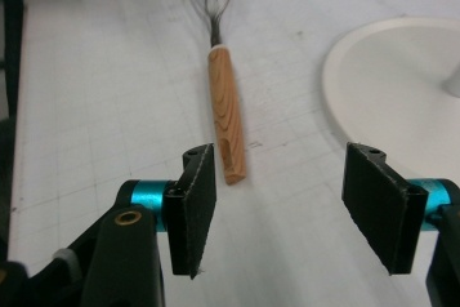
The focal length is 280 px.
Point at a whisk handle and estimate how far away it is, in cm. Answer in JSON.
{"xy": [223, 92], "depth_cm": 20.8}
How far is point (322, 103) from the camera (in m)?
0.222
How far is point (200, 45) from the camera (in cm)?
27.5
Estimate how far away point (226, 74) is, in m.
0.218
